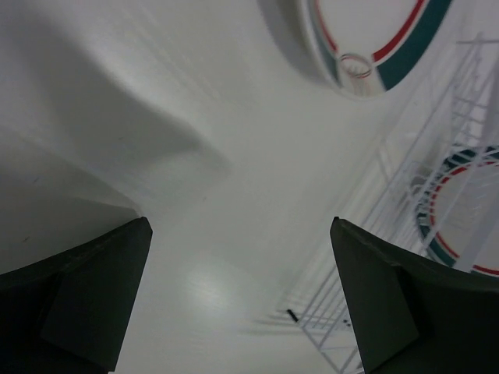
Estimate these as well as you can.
The plate at (366, 43) lies ahead of the gripper tips, along the gripper axis, by 13.5cm.
Horizontally, the plate at (366, 43) is offset from the gripper to the right.
